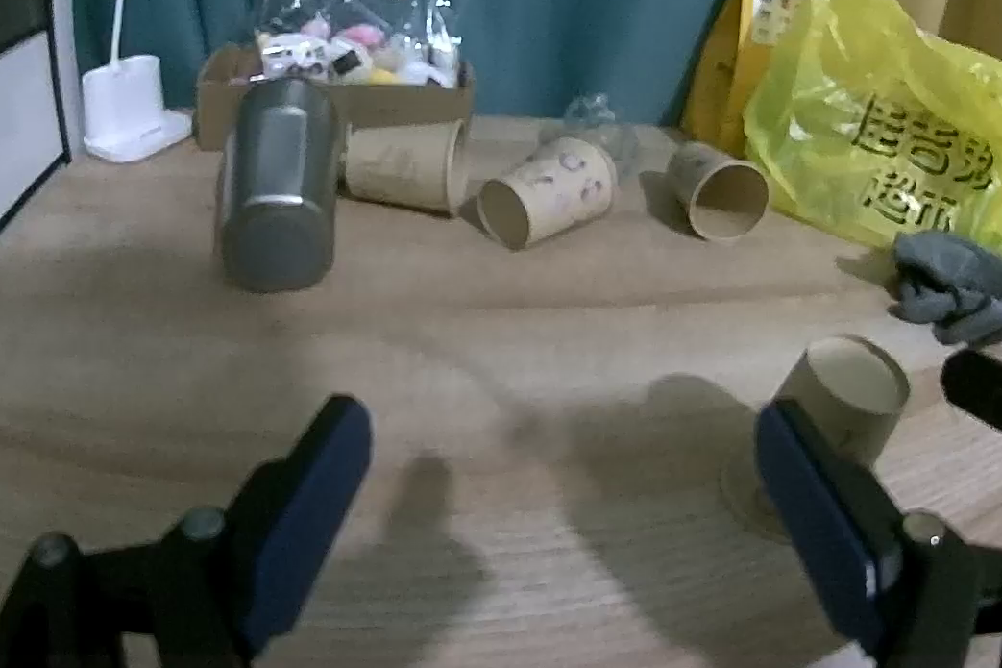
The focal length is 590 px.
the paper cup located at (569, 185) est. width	57 mm
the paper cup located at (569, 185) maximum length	105 mm
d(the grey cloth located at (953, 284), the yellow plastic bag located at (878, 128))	182 mm
